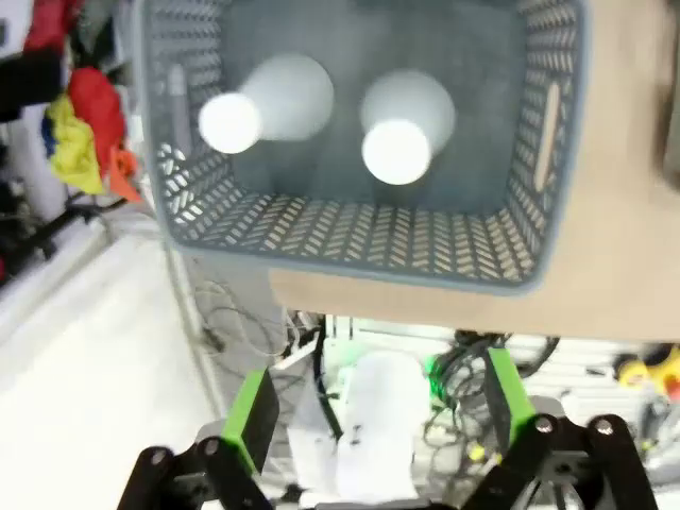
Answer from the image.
1. Taking 700 mm as the threshold, is the point at (58,475) beyond it from the camera? Return a boolean.
True
2. Distance from camera: which is greater, the point at (396,225) or the point at (72,68)?
The point at (72,68).
3. In this photo, does the point at (559,18) lie less than 100 mm from the point the shot was taken from? Return a boolean.
False
4. Looking at this photo, what's the depth of the point at (546,477) (millimeters)? Roughly is fine.
82 mm.
5. What's the front-to-back distance from the point at (241,119) to the point at (523,309), relative to the camera (millimeters)? Roughly is fine.
197 mm.
6. Give me the direct distance from the point at (72,68) to the point at (58,475). (in millimeters) Roughly is fine.
1475 mm.
